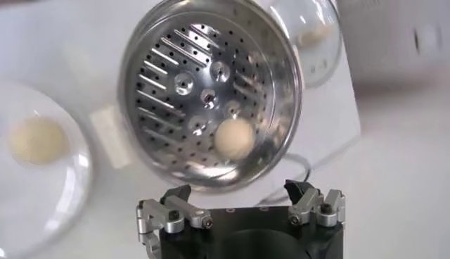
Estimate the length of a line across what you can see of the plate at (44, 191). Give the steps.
True span ≈ 28.9 cm
Edges: (46, 96), (46, 244)
Apparent span = 244 − 96 = 148 px
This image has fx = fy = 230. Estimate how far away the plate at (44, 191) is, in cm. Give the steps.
Depth = focal length × true span ÷ apparent span = 230 × 28.9 ÷ 148 = 44.9 cm
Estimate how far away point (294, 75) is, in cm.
40.1
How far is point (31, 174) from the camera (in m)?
0.42
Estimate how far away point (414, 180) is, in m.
0.55
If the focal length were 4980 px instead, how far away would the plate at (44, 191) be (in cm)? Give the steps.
Depth = focal length × true span ÷ apparent span = 4980 × 28.9 ÷ 148 = 972.4 cm
